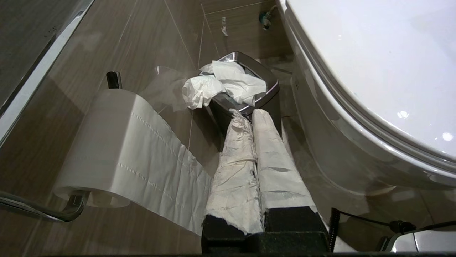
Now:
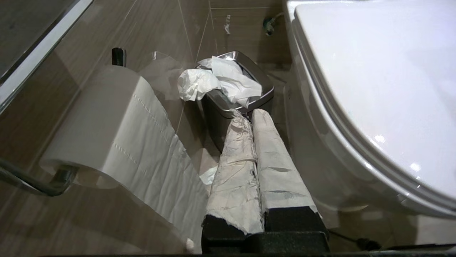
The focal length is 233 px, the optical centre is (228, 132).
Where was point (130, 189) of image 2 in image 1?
[143, 204]
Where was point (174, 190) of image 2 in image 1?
[189, 199]
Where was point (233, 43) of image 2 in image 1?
[232, 44]
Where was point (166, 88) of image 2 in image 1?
[172, 100]
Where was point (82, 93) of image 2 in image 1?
[84, 120]
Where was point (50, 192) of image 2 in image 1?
[66, 218]
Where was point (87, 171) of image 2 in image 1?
[99, 193]
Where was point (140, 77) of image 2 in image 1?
[136, 96]
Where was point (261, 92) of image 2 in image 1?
[265, 88]
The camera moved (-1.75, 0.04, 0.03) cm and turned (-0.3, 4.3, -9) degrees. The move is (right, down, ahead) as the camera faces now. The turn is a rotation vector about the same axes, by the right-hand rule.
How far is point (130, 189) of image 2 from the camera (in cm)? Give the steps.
Match in image 1: (143, 204)
Lens distortion: small
Without the rotation = (143, 204) rotated by (0.3, -4.3, 9) degrees = (112, 189)
Parallax in x = 112 - 130 = -18 px
Pixels from centre = 112 - 228 = -116 px
Depth = (focal length * move right - pixels from centre * move ahead) / parallax = (233 * (-1.75) - (-116) * 0.03) / (-18) = (-407.75 - (-3.48)) / (-18) = -404.27 / (-18) = 22.5 cm
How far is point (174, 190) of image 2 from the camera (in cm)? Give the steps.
Match in image 1: (189, 199)
Lens distortion: small
Without the rotation = (189, 199) rotated by (0.3, -4.3, 9) degrees = (161, 190)
Parallax in x = 161 - 174 = -13 px
Pixels from centre = 161 - 228 = -67 px
Depth = (focal length * move right - pixels from centre * move ahead) / parallax = (233 * (-1.75) - (-67) * 0.03) / (-13) = (-407.75 - (-2.01)) / (-13) = -405.74 / (-13) = 31.2 cm
